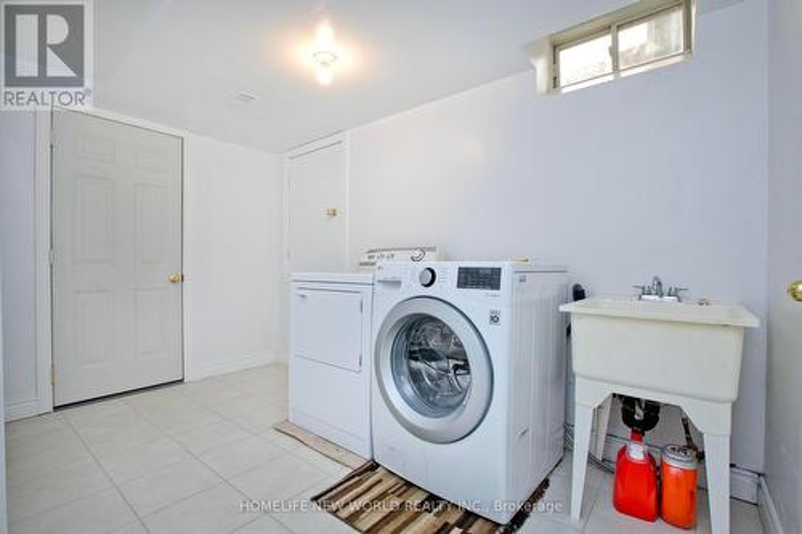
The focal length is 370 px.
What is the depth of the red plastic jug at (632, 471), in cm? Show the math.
Opposite edges: (636, 431), (636, 518)
Physical span ≈ 34.6 cm
Apparent span = 518 - 431 = 87 px
Depth = focal length · physical span / apparent span = 370 · 34.6 / 87 = 147.1 cm
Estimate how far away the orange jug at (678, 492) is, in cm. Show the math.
Opposite edges: (678, 445), (678, 528)
Physical span ≈ 31.2 cm
Apparent span = 528 - 445 = 83 px
Depth = focal length · physical span / apparent span = 370 · 31.2 / 83 = 139.1 cm
